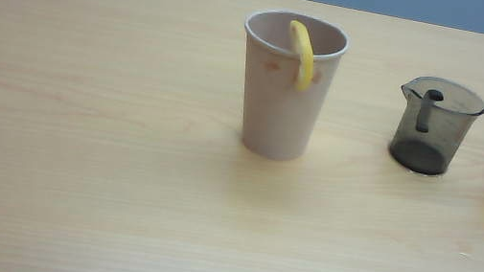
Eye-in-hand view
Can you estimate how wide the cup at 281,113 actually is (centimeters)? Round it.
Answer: 6 cm
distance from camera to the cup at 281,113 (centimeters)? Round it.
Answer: 30 cm
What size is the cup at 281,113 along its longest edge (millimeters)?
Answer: 109 mm
